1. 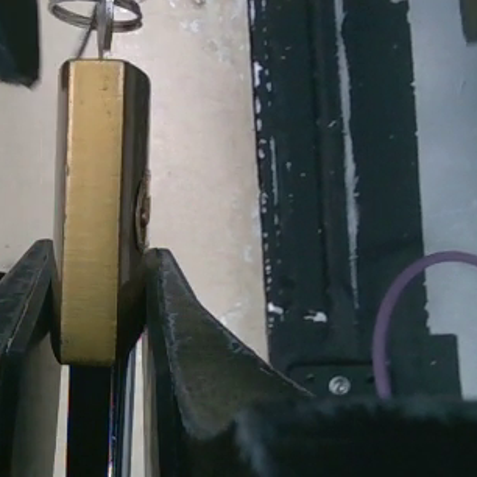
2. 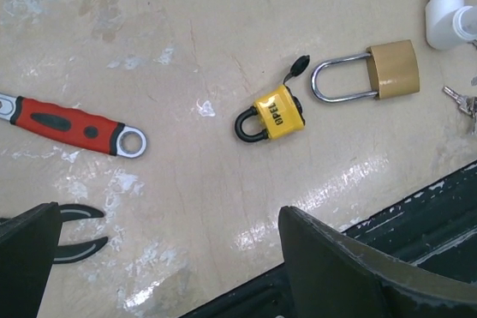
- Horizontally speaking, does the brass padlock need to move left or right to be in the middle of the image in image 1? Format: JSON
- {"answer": "right"}
